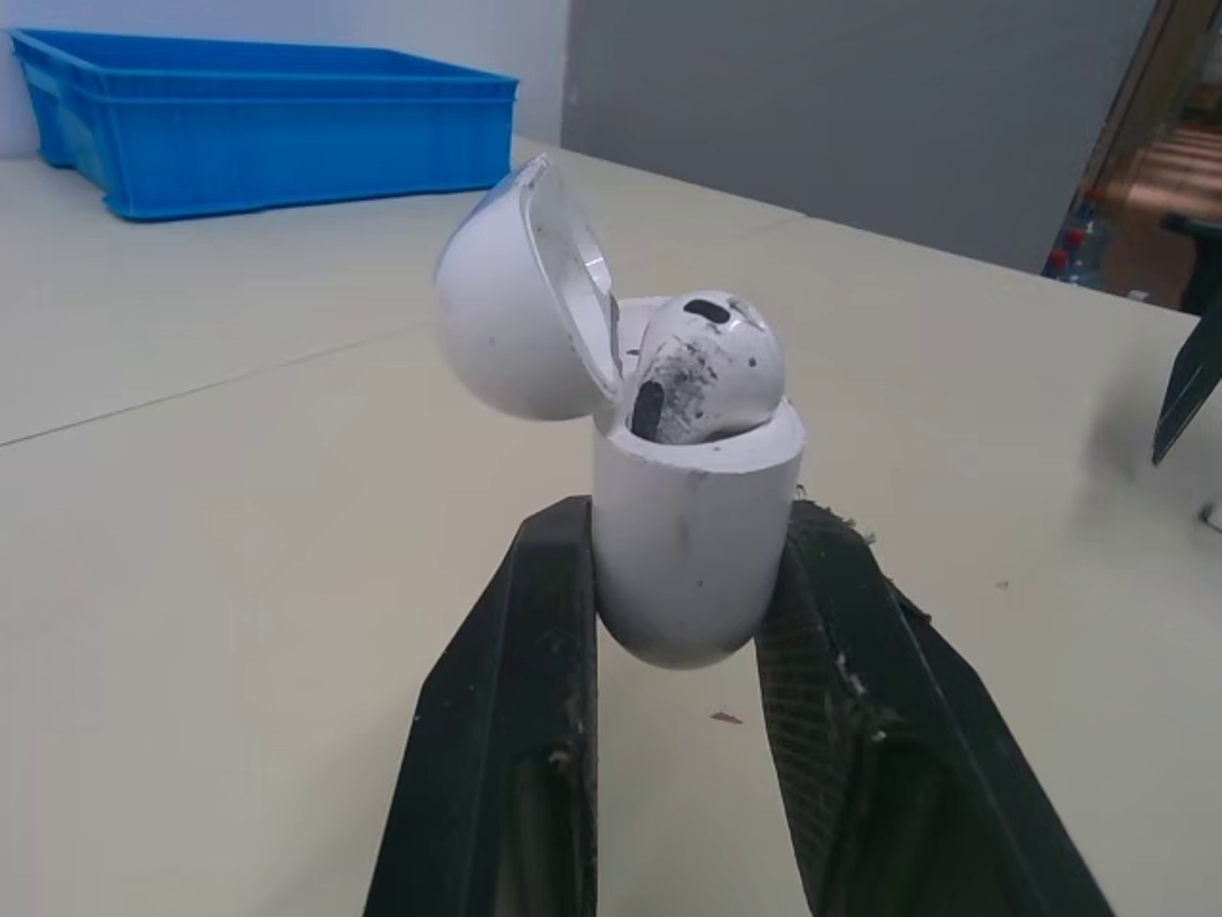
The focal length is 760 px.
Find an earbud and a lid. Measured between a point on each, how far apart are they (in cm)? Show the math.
Earbud: at (711, 371), depth ≈ 6.7 cm
Lid: at (527, 310), depth ≈ 6.3 cm
Gap across the image ≈ 1.7 cm
Depth gap = 6.7 - 6.3 = 0.4 cm
Total distance = sqrt(gap across the image^2 + depth gap^2) = sqrt(1.7^2 + 0.4^2) = 1.7 cm
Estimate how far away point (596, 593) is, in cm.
8.0
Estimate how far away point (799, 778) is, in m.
0.07
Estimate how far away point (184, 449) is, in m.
0.24
